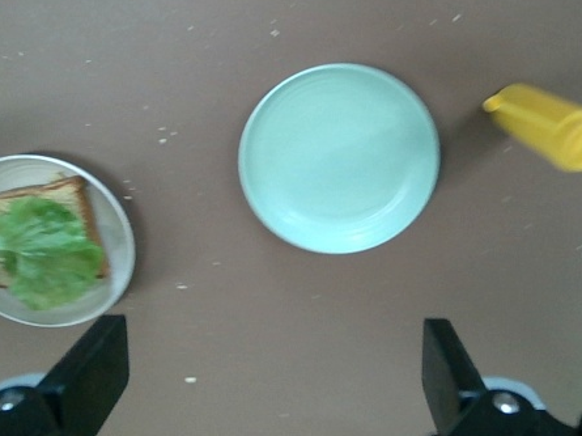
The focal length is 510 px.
Aligning the claw with the yellow squeeze bottle at pixel (x=553, y=127) in the gripper's frame takes 8.0 inches to the right and 1.8 inches up.
Along the gripper's pointing direction, the mint-green plate at pixel (x=338, y=157) lies ahead of the fingertips by 14.5 inches.
To face the mint-green plate at pixel (x=338, y=157) head-on, the hand should translate 1.5 inches to the right and 0.2 inches up.
Moving straight along its axis, the tool tip reaches the level of the yellow squeeze bottle at pixel (x=553, y=127) after 9.4 inches.
